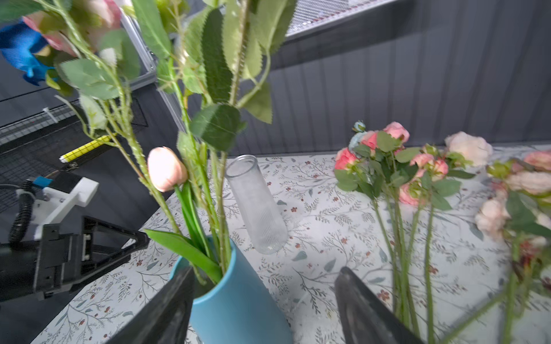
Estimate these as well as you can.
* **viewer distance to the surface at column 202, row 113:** 12.4 centimetres
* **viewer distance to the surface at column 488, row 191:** 38.7 centimetres
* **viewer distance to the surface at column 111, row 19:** 19.5 centimetres
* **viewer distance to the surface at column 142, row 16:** 18.0 centimetres
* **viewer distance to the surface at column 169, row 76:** 20.0 centimetres
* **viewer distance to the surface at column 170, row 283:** 8.0 centimetres
